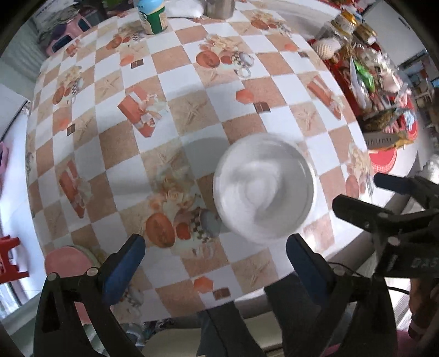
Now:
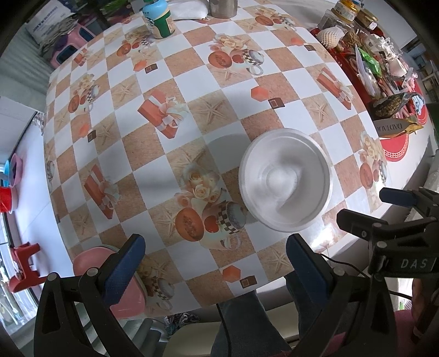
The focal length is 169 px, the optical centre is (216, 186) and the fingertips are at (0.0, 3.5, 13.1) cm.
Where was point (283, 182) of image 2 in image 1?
[262, 190]
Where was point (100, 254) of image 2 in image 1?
[70, 254]
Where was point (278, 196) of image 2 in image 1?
[256, 205]
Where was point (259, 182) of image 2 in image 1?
[236, 189]
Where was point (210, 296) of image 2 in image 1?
[181, 306]
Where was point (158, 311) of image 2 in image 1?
[128, 317]
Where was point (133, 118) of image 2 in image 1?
[112, 114]
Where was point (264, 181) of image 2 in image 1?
[242, 188]
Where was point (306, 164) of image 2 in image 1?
[288, 172]
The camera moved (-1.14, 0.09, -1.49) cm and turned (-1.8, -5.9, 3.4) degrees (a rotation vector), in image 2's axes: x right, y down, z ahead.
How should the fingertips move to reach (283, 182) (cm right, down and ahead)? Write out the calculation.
Match in image 1: (262, 190)
Lens distortion: small
Without the rotation = (262, 190) rotated by (1.8, 5.9, -3.4) degrees = (281, 181)
Parallax in x = 281 - 283 = -2 px, too small to triangulate
Estimated depth ≈ 22.4 cm
Right of the camera ≈ 9.5 cm
Down from the camera ≈ -0.7 cm
Offset = (right, down, depth) - fingertips = (9.5, -0.7, 22.4) - (0.0, 3.5, 13.1) = (9.5, -4.2, 9.3) cm
Between the fingers? no
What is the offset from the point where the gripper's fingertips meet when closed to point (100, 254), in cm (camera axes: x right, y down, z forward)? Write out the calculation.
Match in image 1: (70, 254)
Lens distortion: too large to triangulate
Estimated depth ≈ 20.4 cm
Right of the camera ≈ -18.1 cm
Down from the camera ≈ 10.6 cm
Offset = (right, down, depth) - fingertips = (-18.1, 10.6, 20.4) - (0.0, 3.5, 13.1) = (-18.1, 7.1, 7.3) cm
Between the fingers? no
